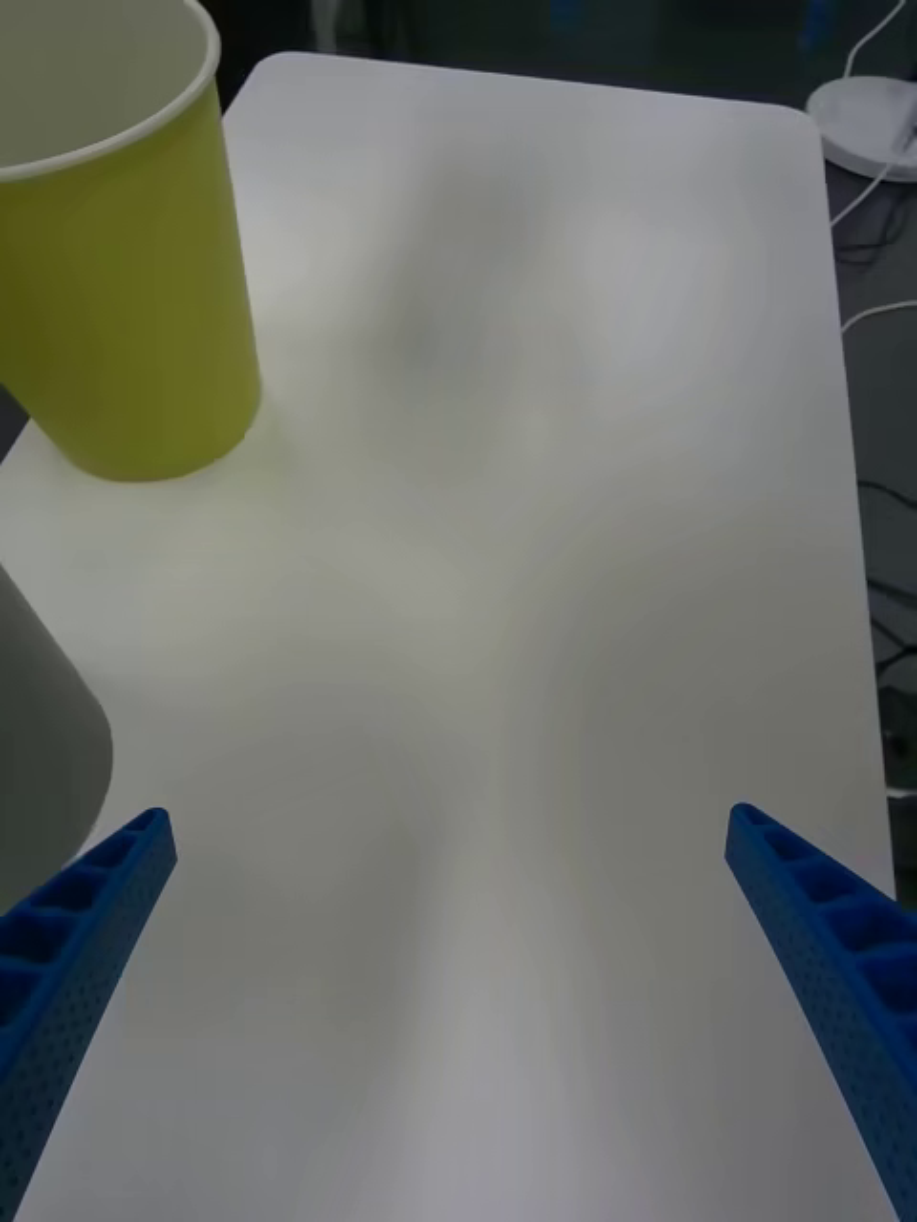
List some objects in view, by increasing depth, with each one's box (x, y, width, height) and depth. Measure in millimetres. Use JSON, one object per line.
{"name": "gray cup", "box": [0, 569, 113, 344], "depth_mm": 346}
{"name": "yellow-green paper cup", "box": [0, 0, 260, 479], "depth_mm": 405}
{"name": "white round device base", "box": [806, 76, 111, 105], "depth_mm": 2025}

